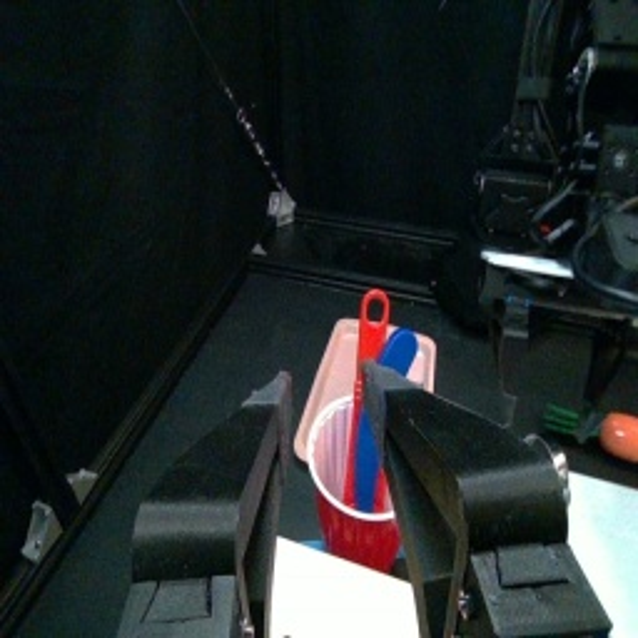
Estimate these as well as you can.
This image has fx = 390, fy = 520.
### Point column 382, row 88 and point column 1, row 390: which is further from the camera?
My answer is point column 382, row 88.

### Distance from camera to point column 120, row 320 minus distance to point column 31, row 213: what is it? [meters]
Point column 120, row 320 is 0.117 m farther back.

### What depth does the camera see point column 150, row 477 at? [meters]
The depth is 0.451 m.

### Looking at this photo, what's the depth of point column 591, row 609? [meters]
Estimated at 0.064 m.

### Compute the depth of point column 297, row 594 in camera coordinates. [meters]
Roughly 0.248 m from the viewpoint.

